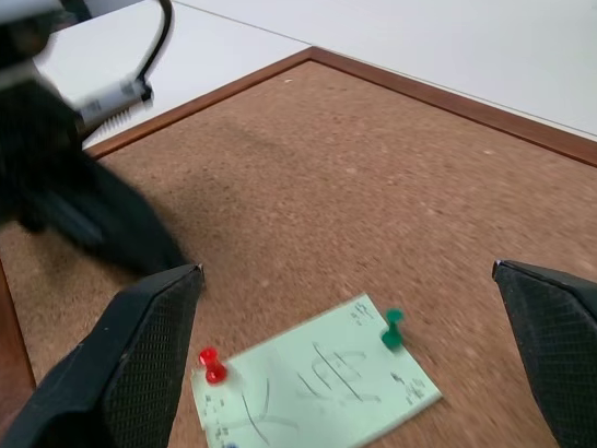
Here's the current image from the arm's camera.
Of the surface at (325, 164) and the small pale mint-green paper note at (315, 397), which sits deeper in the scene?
The surface at (325, 164)

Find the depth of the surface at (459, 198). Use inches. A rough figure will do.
8 in

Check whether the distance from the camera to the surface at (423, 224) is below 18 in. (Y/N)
Y

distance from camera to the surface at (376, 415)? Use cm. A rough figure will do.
14 cm

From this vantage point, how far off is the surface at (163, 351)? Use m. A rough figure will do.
0.08 m

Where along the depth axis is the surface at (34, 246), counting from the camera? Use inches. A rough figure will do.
9 in

